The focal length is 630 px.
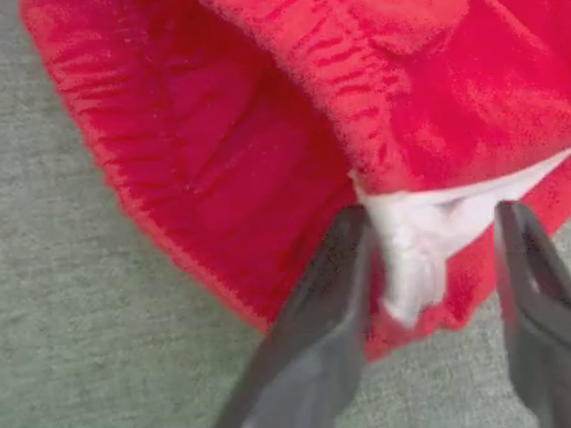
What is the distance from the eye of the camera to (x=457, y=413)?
0.128 metres

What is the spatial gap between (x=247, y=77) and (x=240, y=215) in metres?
0.029

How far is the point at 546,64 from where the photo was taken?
0.135m

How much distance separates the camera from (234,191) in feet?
0.435

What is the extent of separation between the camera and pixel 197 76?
0.134 metres

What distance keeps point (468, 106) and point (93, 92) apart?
7.5 centimetres

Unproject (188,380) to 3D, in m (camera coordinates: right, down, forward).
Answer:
(-0.018, 0.031, 0.125)

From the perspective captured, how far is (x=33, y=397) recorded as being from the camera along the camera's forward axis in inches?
4.81

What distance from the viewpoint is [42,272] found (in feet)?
0.411

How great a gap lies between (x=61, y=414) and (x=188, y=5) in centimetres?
8.1

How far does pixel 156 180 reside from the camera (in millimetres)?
128

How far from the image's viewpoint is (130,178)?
0.412 ft

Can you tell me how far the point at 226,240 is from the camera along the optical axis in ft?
0.421

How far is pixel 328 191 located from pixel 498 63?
1.90 inches

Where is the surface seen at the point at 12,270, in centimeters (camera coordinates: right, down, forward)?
(-4.9, 1.0, 12.5)

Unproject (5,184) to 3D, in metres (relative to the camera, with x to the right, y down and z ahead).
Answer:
(-0.051, -0.006, 0.127)

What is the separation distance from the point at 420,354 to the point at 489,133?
0.048 m

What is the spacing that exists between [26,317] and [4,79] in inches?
1.79
